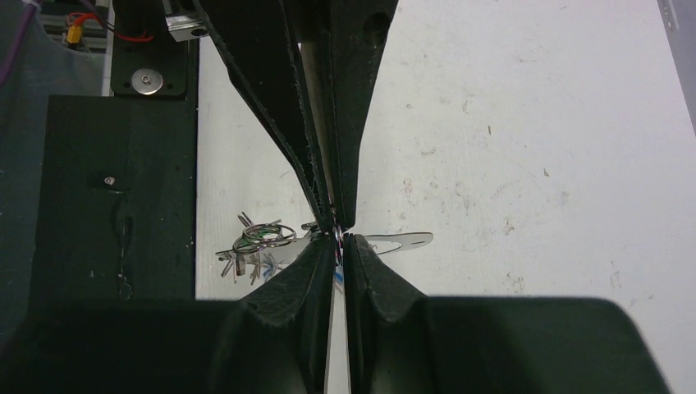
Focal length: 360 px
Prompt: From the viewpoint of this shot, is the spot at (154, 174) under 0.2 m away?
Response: no

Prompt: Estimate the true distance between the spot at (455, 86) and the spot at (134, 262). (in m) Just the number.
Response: 0.410

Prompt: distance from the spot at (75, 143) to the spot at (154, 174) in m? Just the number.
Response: 0.077

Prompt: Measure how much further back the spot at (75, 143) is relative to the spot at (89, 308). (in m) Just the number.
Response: 0.302

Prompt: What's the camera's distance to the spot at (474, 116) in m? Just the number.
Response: 0.449

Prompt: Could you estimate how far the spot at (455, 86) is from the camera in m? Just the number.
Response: 0.453

